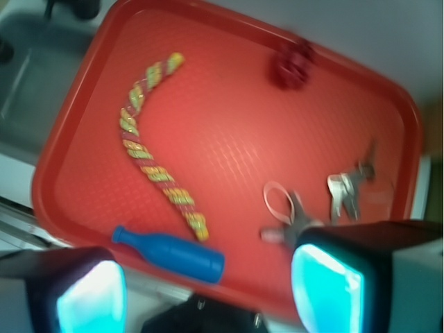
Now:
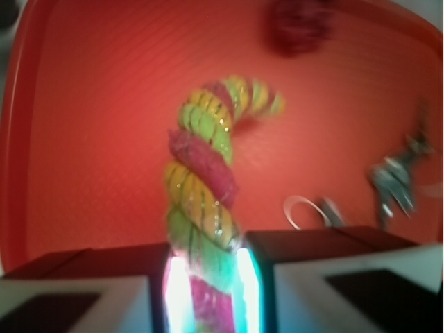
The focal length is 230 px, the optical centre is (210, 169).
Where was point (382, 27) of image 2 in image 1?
[350, 84]
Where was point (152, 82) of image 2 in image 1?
[188, 84]
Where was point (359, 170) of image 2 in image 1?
[320, 176]
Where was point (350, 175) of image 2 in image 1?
[313, 179]
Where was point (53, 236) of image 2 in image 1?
[82, 177]
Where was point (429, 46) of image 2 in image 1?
[384, 102]
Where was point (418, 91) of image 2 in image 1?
[370, 131]
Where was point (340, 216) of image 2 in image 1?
[303, 208]
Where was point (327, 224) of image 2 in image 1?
[292, 211]
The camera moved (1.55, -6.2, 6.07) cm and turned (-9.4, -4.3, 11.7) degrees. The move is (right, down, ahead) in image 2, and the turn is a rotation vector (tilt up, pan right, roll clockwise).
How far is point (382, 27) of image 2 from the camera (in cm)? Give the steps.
In image 1: (350, 84)
Lens distortion: too large to triangulate
Depth ≈ 17.8 cm
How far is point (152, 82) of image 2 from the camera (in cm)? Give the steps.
In image 1: (188, 84)
Lens distortion: small
With the camera's turn undone = (188, 84) rotated by (9.4, 4.3, -11.7) degrees = (182, 44)
Disparity in y = 44 - 82 = -38 px
Pixels from centre = 44 - 169 = -125 px
Depth = (focal length * move down - pixels from centre * move ahead) / disparity = (230 * (-6.2) - (-125) * 6.07) / (-38) = (-1426 - (-758.75)) / (-38) = -667.25 / (-38) = 17.6 cm
